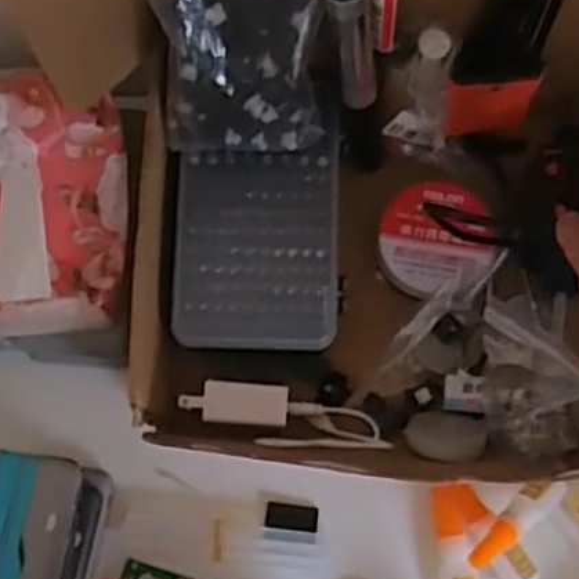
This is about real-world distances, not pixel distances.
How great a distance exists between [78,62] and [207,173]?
10.1 cm

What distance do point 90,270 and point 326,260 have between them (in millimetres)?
129

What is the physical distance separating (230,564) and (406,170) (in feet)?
0.855

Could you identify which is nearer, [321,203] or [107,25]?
[107,25]

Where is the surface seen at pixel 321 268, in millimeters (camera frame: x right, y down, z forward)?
(18, -11, 477)

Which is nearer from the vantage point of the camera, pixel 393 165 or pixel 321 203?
pixel 321 203

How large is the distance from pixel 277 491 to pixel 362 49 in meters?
0.248

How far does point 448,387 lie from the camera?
1.597 ft

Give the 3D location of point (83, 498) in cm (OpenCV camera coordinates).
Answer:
(-11.3, 11.5, 46.2)

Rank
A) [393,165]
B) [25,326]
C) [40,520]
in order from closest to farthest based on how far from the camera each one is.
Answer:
[40,520], [25,326], [393,165]

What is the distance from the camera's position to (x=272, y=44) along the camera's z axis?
0.421 m

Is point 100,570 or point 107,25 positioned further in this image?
point 100,570

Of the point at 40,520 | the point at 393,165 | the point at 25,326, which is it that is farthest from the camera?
the point at 393,165

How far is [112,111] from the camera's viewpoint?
18.39 inches

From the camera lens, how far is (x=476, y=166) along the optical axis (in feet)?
1.755

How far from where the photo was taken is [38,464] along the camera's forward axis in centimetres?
41.2

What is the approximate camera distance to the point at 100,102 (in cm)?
46.4

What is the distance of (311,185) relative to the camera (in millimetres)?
488

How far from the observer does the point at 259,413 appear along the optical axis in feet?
1.536

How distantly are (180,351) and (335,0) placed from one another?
206 mm

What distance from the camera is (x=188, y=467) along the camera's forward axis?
49.0cm

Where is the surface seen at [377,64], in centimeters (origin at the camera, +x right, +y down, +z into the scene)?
(4.6, -11.7, 45.3)

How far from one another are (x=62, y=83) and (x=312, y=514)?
269 millimetres
